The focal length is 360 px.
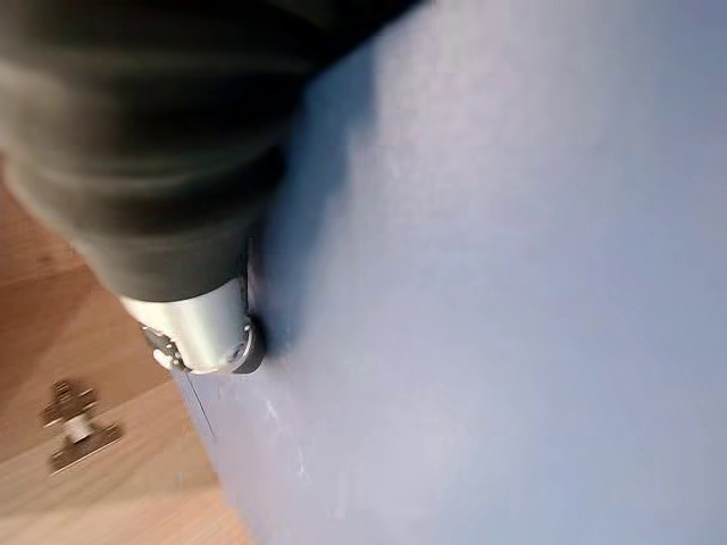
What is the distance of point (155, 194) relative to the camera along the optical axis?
7.1 centimetres

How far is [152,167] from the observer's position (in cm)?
6.6

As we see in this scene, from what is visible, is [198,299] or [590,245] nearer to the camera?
[590,245]

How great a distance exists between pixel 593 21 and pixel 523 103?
0.015 meters

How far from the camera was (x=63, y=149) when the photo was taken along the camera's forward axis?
0.204 feet

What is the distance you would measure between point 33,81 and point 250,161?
36mm

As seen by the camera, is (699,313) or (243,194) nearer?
(699,313)

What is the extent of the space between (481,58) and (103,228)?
0.269 ft

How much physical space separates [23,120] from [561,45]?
0.092 meters

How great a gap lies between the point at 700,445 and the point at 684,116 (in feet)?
0.185

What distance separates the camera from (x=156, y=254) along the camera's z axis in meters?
0.082

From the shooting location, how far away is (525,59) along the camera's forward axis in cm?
6.4

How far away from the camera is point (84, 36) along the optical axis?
0.052 meters

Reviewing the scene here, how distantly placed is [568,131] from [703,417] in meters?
0.056

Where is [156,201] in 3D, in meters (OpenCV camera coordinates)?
(-0.038, -0.018, 0.072)

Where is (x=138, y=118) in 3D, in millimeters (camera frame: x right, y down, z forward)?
(-35, -29, 61)

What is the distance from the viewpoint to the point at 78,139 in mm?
61

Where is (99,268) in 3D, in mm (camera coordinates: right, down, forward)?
(-60, -5, 88)

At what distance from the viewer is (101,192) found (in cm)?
7.0

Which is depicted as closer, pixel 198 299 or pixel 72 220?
pixel 72 220

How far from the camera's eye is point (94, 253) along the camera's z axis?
0.083 meters
